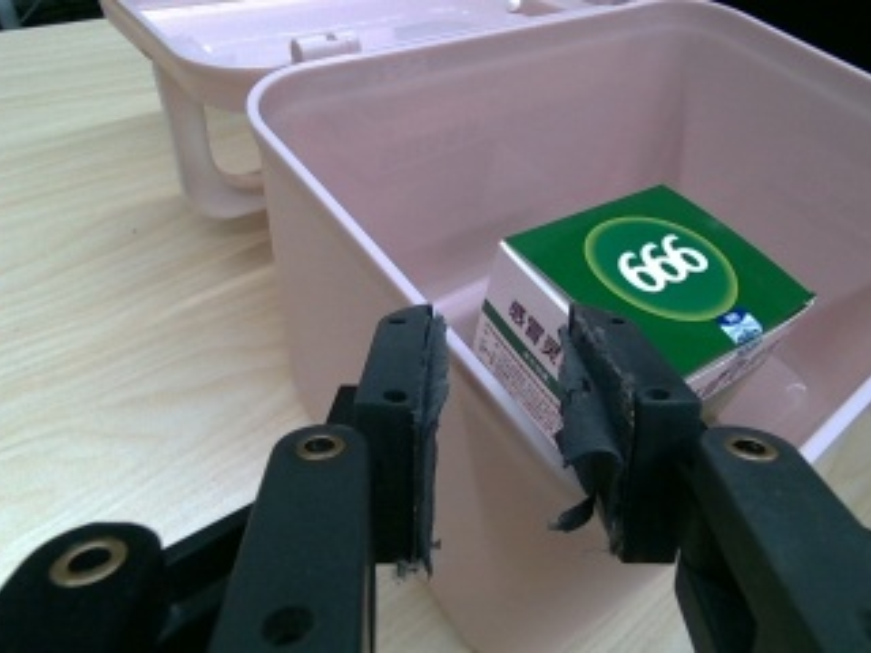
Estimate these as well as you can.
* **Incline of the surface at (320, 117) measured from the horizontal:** 82 degrees
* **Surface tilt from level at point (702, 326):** 1 degree
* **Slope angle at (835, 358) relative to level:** 87 degrees
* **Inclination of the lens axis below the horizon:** 48 degrees
